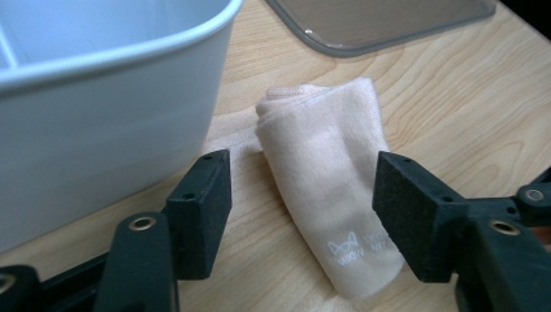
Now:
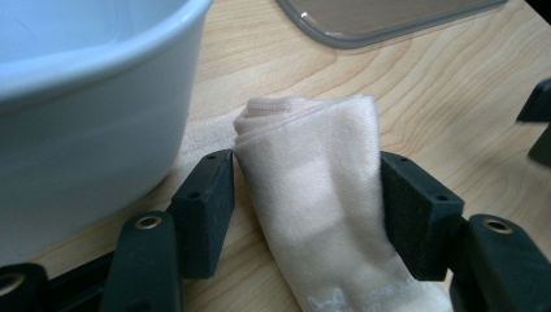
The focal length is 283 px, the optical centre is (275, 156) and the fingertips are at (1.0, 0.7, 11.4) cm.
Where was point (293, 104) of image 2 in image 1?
[306, 89]
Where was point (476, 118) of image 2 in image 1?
[467, 114]
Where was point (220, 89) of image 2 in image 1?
[237, 90]
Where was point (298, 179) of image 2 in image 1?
[317, 144]
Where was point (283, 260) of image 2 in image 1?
[302, 222]
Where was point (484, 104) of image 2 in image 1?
[474, 102]
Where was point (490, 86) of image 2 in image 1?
[480, 87]
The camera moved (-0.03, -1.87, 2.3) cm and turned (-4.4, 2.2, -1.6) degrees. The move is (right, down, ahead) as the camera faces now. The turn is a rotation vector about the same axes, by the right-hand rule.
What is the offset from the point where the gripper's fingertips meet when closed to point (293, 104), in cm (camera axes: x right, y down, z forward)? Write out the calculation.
Match in image 1: (306, 89)
Lens distortion: small
With the camera's turn undone = (306, 89) rotated by (4.4, -2.2, 1.6) degrees = (298, 67)
Shift in y = 67 - 104 = -37 px
Pixels from centre = 67 - 156 = -89 px
Depth = (focal length * move down - pixels from centre * move ahead) / shift = (283 * (-1.87) - (-89) * 2.3) / (-37) = (-529.21 - (-204.7)) / (-37) = -324.51 / (-37) = 8.8 cm
Right of the camera = (x - centre x) * depth / focal length = (293 - 275) * 8.8 / 283 = 0.6 cm
Down from the camera = (y - centre y) * depth / focal length = (104 - 156) * 8.8 / 283 = -1.6 cm
Offset = (right, down, depth) - fingertips = (0.6, -1.6, 8.8) - (1.0, 0.7, 11.4) = (-0.4, -2.3, -2.6) cm
Between the fingers? no
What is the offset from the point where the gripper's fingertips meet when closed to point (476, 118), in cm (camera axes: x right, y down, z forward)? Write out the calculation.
Match in image 1: (467, 114)
Lens distortion: small
With the camera's turn undone = (467, 114) rotated by (4.4, -2.2, 1.6) degrees = (455, 98)
Shift in x = 455 - 476 = -21 px
Pixels from centre = 455 - 275 = 180 px
Depth = (focal length * move right - pixels from centre * move ahead) / shift = (283 * (-0.03) - 180 * 2.3) / (-21) = (-8.49 - 414) / (-21) = -422.49 / (-21) = 20.1 cm
Right of the camera = (x - centre x) * depth / focal length = (476 - 275) * 20.1 / 283 = 14.3 cm
Down from the camera = (y - centre y) * depth / focal length = (118 - 156) * 20.1 / 283 = -2.7 cm
Offset = (right, down, depth) - fingertips = (14.3, -2.7, 20.1) - (1.0, 0.7, 11.4) = (13.3, -3.4, 8.7) cm
Between the fingers? no
